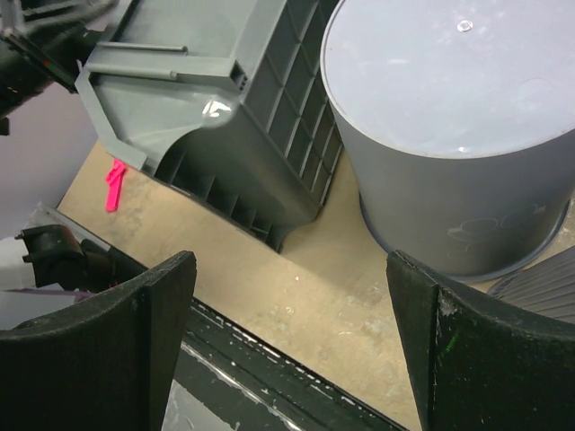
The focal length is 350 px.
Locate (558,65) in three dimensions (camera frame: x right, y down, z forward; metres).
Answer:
(0.145, -0.085, 0.191)

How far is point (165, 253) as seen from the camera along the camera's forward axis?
0.60 metres

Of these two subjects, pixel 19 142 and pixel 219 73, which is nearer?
pixel 219 73

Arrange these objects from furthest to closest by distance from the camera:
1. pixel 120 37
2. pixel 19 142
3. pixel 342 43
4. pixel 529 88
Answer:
pixel 19 142 > pixel 120 37 > pixel 342 43 > pixel 529 88

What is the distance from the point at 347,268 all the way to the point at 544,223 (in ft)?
0.77

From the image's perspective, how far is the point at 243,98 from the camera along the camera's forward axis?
291 mm

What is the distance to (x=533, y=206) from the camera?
258 mm

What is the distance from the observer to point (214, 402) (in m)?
0.48

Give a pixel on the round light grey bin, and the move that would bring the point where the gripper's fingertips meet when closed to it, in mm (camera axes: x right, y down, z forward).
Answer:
[458,135], offset (95, -64, 50)

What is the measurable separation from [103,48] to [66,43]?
31 millimetres

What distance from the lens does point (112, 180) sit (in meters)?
0.70

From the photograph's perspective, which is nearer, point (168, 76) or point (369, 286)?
point (168, 76)

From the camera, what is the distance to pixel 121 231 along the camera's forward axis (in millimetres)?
659

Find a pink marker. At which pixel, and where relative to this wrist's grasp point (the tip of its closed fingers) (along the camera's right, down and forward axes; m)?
(114, 185), offset (-0.357, -0.086, 0.551)

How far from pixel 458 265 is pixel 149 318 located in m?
0.36

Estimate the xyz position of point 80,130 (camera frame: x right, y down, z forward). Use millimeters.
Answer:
(-471, -198, 772)

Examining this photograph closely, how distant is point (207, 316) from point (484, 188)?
1.411 feet

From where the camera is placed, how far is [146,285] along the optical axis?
0.336ft

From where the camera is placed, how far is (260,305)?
1.667 ft
